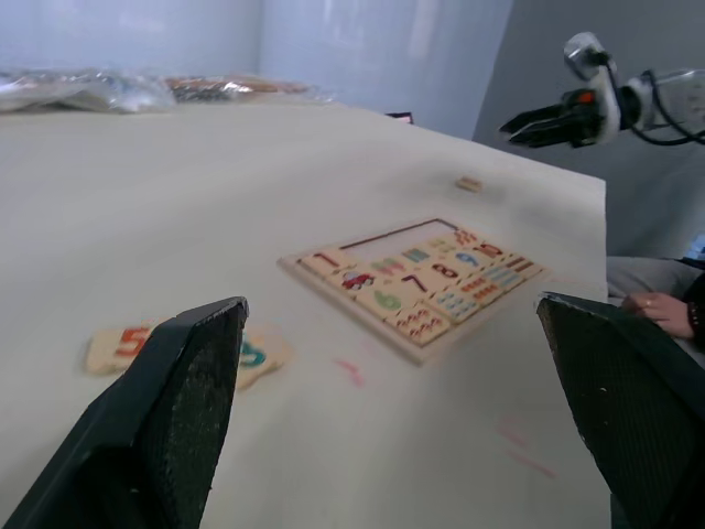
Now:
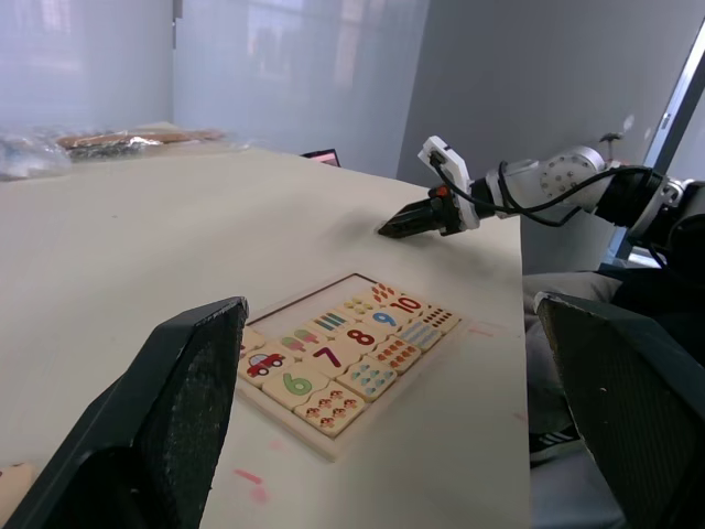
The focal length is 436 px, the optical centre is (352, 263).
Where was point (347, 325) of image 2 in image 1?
[432, 260]
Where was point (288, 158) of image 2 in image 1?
[369, 114]
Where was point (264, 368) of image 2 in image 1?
[358, 283]
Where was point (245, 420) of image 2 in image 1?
[340, 322]
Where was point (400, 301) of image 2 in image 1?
[482, 246]
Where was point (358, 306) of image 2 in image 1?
[442, 246]
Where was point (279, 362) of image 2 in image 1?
[370, 280]
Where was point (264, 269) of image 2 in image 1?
[352, 206]
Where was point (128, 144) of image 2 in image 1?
[222, 89]
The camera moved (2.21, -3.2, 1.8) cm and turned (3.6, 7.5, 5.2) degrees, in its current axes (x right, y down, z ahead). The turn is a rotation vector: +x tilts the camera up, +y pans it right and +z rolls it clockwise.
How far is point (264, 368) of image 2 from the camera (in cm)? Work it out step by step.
In image 1: (358, 283)
Lens distortion: small
Without the rotation = (358, 283) rotated by (-3.6, -7.5, -5.2) degrees = (304, 313)
Disparity in y = 313 − 368 = -55 px
Pixels from centre = 313 − 263 = 50 px
Depth = (focal length × move down − pixels from centre × move ahead) / disparity = (436 × (-3.2) − 50 × 1.8) / (-55) = (-1395.2 − 90) / (-55) = -1485.2 / (-55) = 27.0 cm
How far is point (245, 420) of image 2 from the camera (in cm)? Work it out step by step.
In image 1: (340, 322)
Lens distortion: small
Without the rotation = (340, 322) rotated by (-3.6, -7.5, -5.2) degrees = (289, 355)
Disparity in y = 355 − 420 = -65 px
Pixels from centre = 355 − 263 = 92 px
Depth = (focal length × move down − pixels from centre × move ahead) / disparity = (436 × (-3.2) − 92 × 1.8) / (-65) = (-1395.2 − 165.6) / (-65) = -1560.8 / (-65) = 24.0 cm
